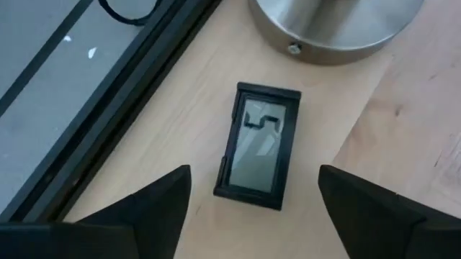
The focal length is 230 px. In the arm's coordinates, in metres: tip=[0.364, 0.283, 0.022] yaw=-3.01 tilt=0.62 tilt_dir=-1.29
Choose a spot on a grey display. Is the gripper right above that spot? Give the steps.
Grey display: pixel (257, 146)
Going straight down, the gripper lands at: (254, 174)
Offset right in the image: about 0.002 m
Offset up in the image: about 0.015 m
Image right, in the arm's axes = (cos(yaw), sin(yaw)) = (cos(-3.01), sin(-3.01)) = (-0.991, -0.131)
Image up, in the arm's axes = (-sin(yaw), cos(yaw)) = (0.131, -0.991)
Move = offset right * image right + offset up * image up = 0.002 * (-0.991, -0.131) + 0.015 * (0.131, -0.991) = (0.000, -0.015) m
Target = tip + move = (0.364, 0.283) + (0.000, -0.015) = (0.364, 0.268) m
Length of the move = sqrt(0.000^2 + (-0.015)^2) = 0.015 m
Lined up (within 0.02 m)? 0.015 < 0.02, so yes
